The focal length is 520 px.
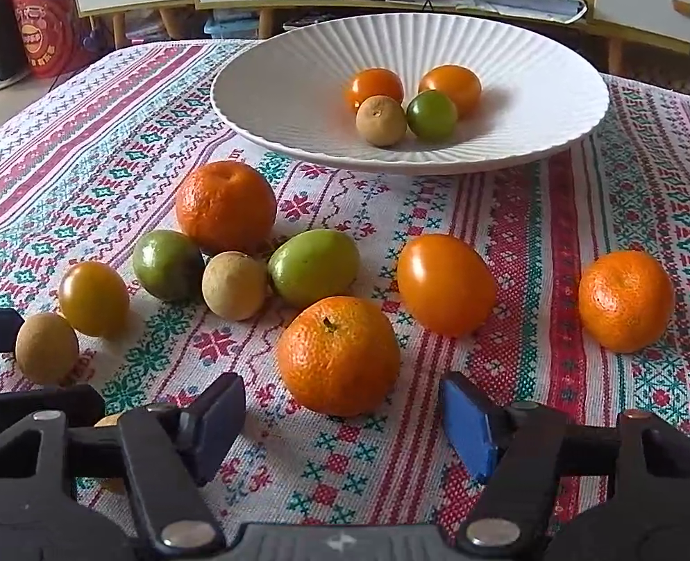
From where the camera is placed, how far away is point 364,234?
0.723 feet

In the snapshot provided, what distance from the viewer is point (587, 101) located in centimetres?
22.7

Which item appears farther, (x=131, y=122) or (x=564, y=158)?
(x=131, y=122)

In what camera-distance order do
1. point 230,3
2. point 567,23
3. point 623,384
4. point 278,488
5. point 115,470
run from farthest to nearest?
1. point 230,3
2. point 567,23
3. point 623,384
4. point 278,488
5. point 115,470

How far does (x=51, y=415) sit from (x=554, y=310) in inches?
6.84

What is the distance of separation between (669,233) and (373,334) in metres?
0.171

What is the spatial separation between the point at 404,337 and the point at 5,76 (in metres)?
1.759

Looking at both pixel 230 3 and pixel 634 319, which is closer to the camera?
pixel 634 319

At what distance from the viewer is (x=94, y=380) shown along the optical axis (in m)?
0.172

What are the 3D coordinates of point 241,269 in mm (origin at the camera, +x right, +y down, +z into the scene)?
(-37, -4, 181)

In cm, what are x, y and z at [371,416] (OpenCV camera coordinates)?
(0.8, 4.3, 15.8)

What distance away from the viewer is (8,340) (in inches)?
6.57

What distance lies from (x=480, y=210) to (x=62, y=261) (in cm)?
19.7

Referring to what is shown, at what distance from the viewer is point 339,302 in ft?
0.512

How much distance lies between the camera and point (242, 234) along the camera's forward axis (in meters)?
0.199

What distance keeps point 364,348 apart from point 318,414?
32 millimetres

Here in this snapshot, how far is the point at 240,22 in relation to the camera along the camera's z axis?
1.158 m

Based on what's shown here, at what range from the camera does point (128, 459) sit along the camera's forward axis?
0.073 m

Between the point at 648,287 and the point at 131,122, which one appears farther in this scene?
the point at 131,122

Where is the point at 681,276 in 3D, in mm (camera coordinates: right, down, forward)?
(152, 0, 198)

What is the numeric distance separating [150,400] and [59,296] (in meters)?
0.056

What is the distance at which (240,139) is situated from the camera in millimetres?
284

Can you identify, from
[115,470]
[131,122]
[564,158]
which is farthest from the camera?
[131,122]
